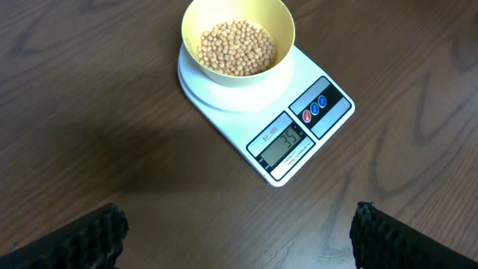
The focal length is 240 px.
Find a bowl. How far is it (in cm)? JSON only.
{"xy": [208, 12], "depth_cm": 27.5}
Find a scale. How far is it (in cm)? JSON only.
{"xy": [278, 116], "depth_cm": 29.1}
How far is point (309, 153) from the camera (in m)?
0.286
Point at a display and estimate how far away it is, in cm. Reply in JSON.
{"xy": [289, 138], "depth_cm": 28.7}
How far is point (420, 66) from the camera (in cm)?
34.9
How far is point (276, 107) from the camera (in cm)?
29.4
